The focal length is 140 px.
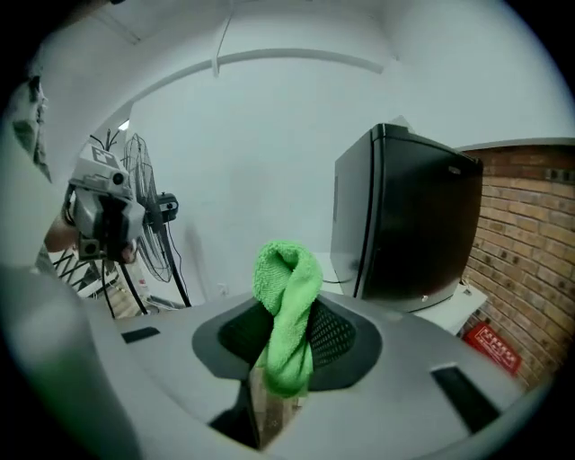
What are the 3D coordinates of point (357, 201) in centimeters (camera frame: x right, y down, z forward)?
(17.6, -6.1, 32.6)

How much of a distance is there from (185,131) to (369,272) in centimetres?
126.4

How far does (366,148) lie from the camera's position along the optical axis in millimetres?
254

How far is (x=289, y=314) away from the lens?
0.238ft

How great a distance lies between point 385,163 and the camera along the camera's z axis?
210 mm

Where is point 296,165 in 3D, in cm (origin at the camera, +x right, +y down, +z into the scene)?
(4.6, -35.4, 76.8)

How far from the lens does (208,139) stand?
0.723 m

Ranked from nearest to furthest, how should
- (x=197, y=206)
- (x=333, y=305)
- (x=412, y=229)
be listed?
(x=333, y=305) → (x=412, y=229) → (x=197, y=206)

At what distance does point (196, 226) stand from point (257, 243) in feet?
1.519

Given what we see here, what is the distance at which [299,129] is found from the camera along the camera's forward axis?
71.8 centimetres

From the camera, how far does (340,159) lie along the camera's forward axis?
0.474 m

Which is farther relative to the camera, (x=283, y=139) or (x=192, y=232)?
(x=192, y=232)

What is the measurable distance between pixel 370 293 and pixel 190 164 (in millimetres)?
1140

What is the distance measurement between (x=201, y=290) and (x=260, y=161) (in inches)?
44.32

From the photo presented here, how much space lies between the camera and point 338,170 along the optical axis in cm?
50.7

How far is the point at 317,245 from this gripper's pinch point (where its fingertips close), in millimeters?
796

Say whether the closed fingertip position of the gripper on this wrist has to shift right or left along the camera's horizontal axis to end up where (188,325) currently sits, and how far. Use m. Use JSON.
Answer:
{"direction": "left", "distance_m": 0.035}

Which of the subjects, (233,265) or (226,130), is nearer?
(226,130)

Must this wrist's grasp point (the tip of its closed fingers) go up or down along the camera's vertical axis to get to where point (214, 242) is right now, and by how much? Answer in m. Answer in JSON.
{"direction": "down", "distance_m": 0.066}

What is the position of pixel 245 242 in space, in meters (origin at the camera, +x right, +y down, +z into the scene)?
(-0.289, 0.113, 0.872)

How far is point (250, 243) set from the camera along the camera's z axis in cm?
87.5

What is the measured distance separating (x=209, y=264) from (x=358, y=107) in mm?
1537

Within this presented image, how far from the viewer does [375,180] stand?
23.2 centimetres

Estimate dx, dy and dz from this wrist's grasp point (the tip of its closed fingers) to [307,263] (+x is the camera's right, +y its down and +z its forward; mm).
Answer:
(18, -30, -29)

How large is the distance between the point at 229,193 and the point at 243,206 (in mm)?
124

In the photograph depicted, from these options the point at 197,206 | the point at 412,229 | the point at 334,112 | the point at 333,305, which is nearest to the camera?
the point at 333,305
